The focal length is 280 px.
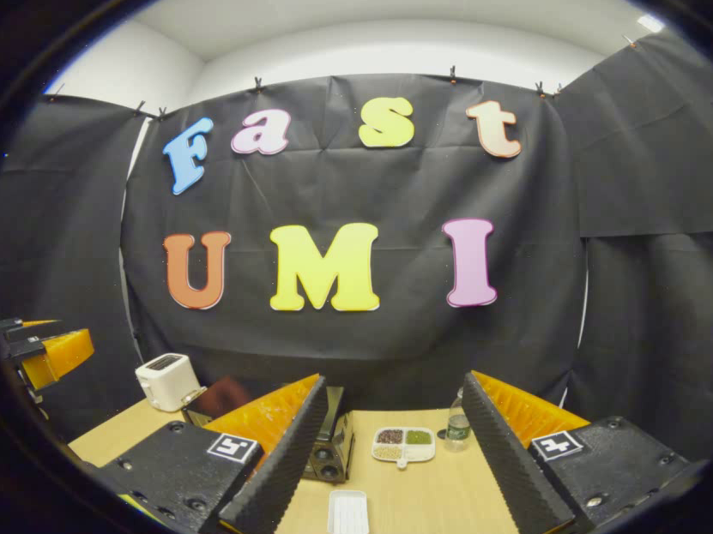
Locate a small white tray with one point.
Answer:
[348,513]

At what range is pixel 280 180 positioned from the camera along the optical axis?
84.7 cm

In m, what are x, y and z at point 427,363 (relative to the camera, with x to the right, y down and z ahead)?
(0.210, 0.330, 0.767)

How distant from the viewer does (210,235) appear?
83.0cm

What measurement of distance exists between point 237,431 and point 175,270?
3.216ft

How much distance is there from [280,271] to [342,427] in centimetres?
54.6

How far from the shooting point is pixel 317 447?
0.387 metres

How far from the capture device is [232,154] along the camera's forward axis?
84.6cm

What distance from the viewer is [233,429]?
0.088 meters

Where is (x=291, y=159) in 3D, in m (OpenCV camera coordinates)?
(-0.226, -0.406, 0.845)

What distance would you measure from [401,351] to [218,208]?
2.612ft

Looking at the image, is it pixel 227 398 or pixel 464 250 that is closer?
pixel 227 398

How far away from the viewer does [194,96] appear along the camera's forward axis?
0.894 meters

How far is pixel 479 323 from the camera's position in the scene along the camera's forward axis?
0.746 m

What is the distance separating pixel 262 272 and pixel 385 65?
40.72 inches

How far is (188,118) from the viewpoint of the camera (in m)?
0.858

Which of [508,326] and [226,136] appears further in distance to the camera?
[226,136]
